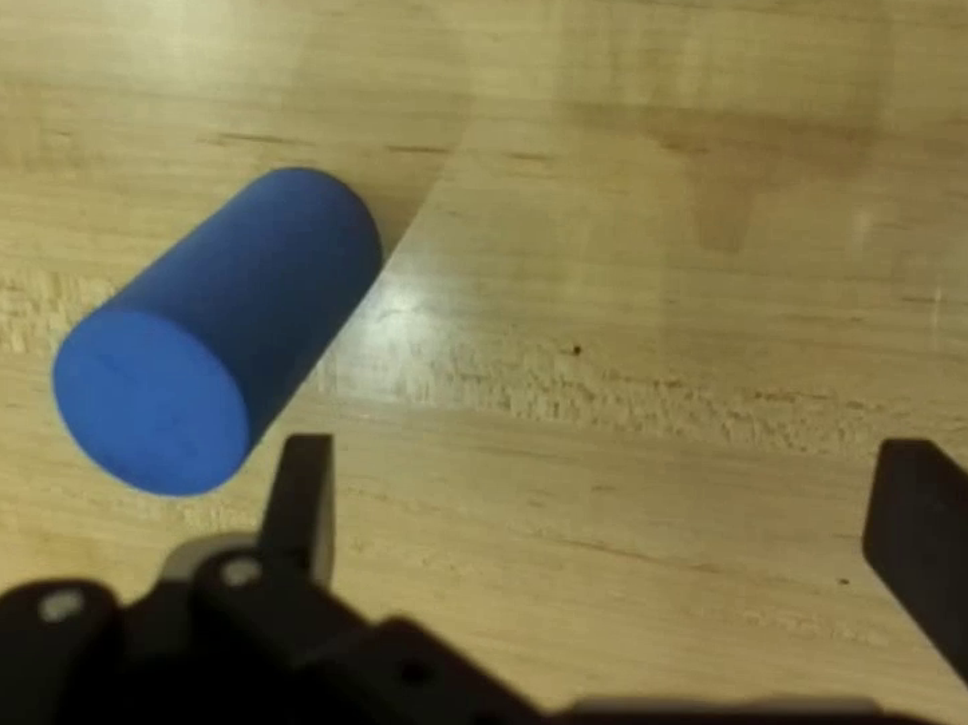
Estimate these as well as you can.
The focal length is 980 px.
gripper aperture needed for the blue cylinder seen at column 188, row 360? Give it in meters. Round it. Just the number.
0.03
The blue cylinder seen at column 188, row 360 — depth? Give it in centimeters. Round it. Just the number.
16
